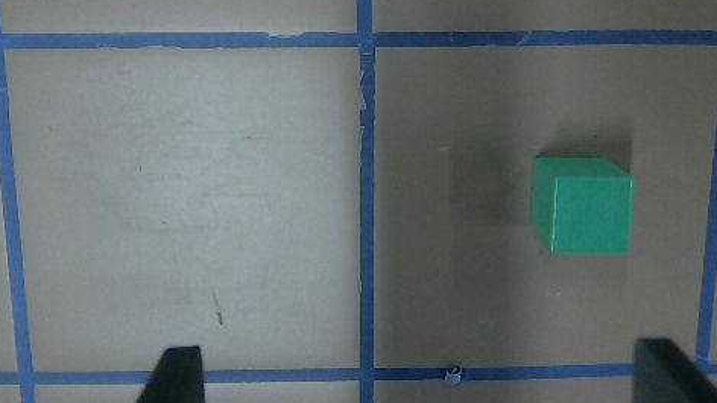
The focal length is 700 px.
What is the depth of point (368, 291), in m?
0.489
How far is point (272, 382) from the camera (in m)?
0.500
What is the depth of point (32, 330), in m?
0.489
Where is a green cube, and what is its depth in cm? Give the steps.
Position in the image: (582, 193)
Opposite edges: (532, 204), (631, 207)
Size in pixels = √((631 - 532)² + (207 - 204)²) = 99 px
Real size ≈ 6.2 cm
Distance = focal length · real size / size in pixels = 700 · 6.2 / 99 = 43.8 cm
